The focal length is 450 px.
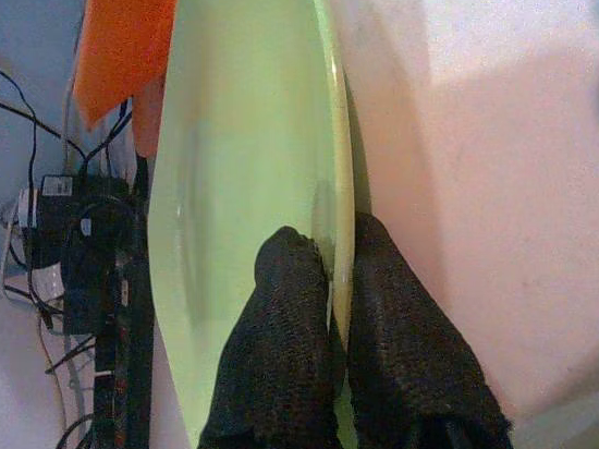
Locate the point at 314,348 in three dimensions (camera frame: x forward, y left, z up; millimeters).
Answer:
(62, -2, -18)

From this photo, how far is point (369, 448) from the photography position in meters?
0.066

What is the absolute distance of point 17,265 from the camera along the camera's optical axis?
59.6cm

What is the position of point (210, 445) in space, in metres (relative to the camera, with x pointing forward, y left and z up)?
(0.057, 0.012, -0.029)

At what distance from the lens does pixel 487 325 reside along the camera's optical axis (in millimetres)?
81

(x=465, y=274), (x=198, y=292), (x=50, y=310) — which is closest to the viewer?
(x=465, y=274)

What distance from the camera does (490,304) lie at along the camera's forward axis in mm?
80

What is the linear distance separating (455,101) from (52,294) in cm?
54.1

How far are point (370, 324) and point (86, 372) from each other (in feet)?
2.031

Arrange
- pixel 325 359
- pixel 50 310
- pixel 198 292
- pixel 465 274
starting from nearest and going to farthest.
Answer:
pixel 325 359
pixel 465 274
pixel 198 292
pixel 50 310

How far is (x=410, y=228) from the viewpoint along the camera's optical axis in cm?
9.3

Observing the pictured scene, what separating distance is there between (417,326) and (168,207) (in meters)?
0.207

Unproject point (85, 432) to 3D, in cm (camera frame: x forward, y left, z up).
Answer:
(52.2, 25.7, -24.9)

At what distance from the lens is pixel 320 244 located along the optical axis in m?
0.094

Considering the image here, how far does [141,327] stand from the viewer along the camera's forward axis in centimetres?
39.3

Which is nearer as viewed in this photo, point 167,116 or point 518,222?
point 518,222

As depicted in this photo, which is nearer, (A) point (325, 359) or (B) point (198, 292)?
(A) point (325, 359)

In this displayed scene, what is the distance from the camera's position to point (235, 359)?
64 mm

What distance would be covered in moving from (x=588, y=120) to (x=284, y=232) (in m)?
0.054

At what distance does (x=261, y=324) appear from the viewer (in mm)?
66

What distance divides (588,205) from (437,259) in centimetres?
2.9

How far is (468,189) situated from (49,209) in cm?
54.3

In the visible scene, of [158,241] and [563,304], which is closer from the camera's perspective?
[563,304]
